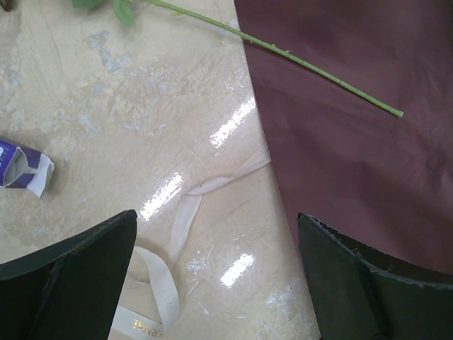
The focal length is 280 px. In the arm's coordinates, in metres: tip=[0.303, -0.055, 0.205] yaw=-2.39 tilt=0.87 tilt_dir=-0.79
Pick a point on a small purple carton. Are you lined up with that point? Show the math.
Small purple carton: pixel (25, 168)
Where the gripper would land, going straight down: (226, 196)
Error right in the picture ≈ -0.225 m
Error up in the picture ≈ 0.032 m
Picture right, in the arm's axes = (cos(yaw), sin(yaw)) = (cos(-2.39), sin(-2.39)) = (-0.731, -0.683)
Picture up, in the arm's axes = (-sin(yaw), cos(yaw)) = (0.683, -0.731)
Move = error right × picture right + error up × picture up = -0.225 × (-0.731, -0.683) + 0.032 × (0.683, -0.731) = (0.186, 0.130) m
New position = tip + move = (0.303, -0.055) + (0.186, 0.130) = (0.489, 0.075) m
Distance to move = √(0.186² + 0.130²) = 0.227 m
Lined up (within 0.02 m)? 0.227 ≥ 0.02, so no
